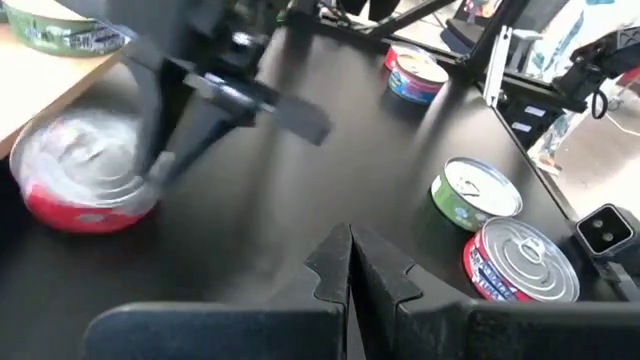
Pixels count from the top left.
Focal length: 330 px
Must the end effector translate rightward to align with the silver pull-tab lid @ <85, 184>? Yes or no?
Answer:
no
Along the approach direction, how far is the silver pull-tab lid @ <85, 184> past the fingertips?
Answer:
3.9 in
